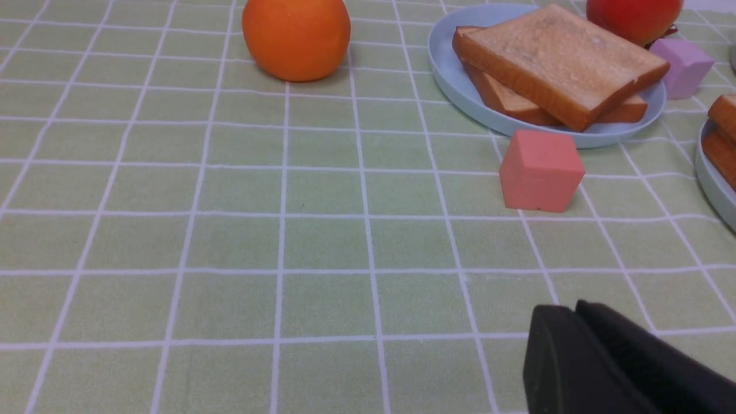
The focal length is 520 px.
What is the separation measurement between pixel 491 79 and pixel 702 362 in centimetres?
22.2

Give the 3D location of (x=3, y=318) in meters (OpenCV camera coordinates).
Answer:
(-0.159, 0.046, 0.225)

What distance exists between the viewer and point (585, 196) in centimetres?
32.9

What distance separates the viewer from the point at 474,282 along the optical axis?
270 millimetres

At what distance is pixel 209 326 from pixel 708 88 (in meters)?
0.45

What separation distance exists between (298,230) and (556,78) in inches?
8.31

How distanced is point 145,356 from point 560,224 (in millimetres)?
232

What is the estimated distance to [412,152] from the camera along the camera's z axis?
0.34m

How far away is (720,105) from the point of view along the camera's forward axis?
35.1 cm

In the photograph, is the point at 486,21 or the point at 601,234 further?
the point at 486,21

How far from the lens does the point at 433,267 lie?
0.27 metres

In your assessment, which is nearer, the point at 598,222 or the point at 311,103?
the point at 598,222

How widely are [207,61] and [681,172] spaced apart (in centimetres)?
34.4

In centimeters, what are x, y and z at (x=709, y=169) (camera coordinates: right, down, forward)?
(21.6, -2.8, 33.2)

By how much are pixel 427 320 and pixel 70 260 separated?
6.82 inches

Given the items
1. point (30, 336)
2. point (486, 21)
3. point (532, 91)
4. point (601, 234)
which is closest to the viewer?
point (30, 336)

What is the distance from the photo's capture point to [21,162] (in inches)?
11.37

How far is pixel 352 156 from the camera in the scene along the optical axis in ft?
1.07

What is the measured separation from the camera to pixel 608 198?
0.33 m

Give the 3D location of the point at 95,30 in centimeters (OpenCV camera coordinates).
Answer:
(-20.6, -13.7, 39.0)

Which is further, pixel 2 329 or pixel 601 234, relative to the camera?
pixel 601 234

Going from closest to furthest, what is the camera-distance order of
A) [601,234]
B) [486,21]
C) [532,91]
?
[601,234]
[532,91]
[486,21]

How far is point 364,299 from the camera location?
0.834 feet
